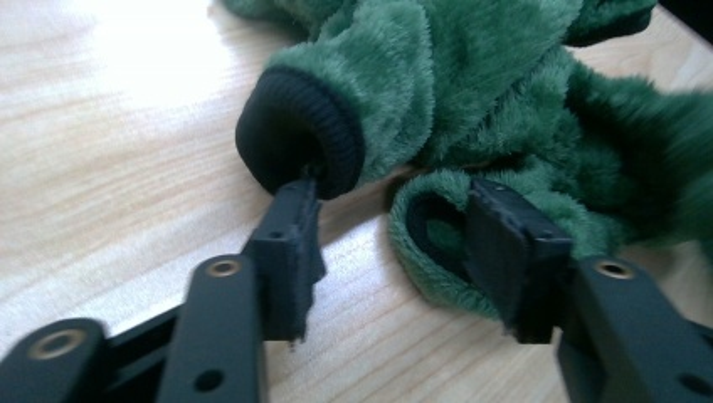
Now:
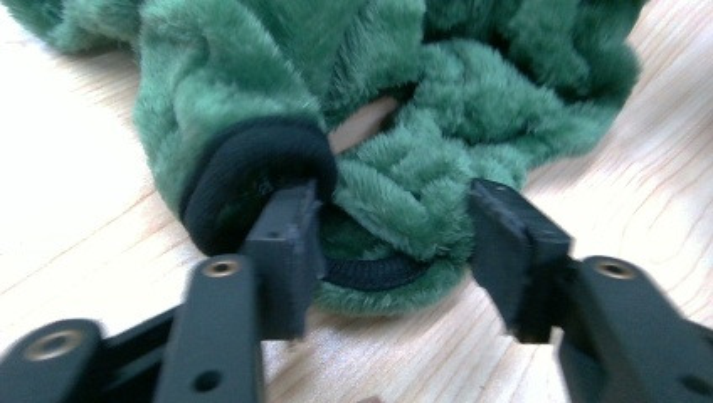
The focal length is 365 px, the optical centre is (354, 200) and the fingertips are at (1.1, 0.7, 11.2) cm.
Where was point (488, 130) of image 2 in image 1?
[596, 198]
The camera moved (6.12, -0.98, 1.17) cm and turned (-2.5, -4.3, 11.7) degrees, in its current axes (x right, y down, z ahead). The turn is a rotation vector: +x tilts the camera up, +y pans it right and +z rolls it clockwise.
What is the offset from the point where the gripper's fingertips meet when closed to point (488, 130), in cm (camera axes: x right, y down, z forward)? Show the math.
In image 1: (596, 198)
Lens distortion: small
Corrected for the turn = (596, 198) rotated by (2.5, 4.3, -11.7) degrees = (631, 127)
Shift in x = 631 − 488 = 143 px
Pixels from centre = 631 − 354 = 277 px
Depth = (focal length × move right − pixels from centre × move ahead) ÷ shift = (365 × 6.12 − 277 × 1.17) ÷ 143 = (2233.8 − 324.09) ÷ 143 = 1909.71 ÷ 143 = 13.4 cm
Right of the camera = (x − centre x) × depth ÷ focal length = (488 − 354) × 13.4 ÷ 365 = 4.9 cm
Down from the camera = (y − centre y) × depth ÷ focal length = (130 − 200) × 13.4 ÷ 365 = -2.6 cm
Offset = (right, down, depth) − fingertips = (4.9, -2.6, 13.4) − (1.1, 0.7, 11.2) = (3.8, -3.3, 2.2) cm
Would closing now pinch that exact spot? no
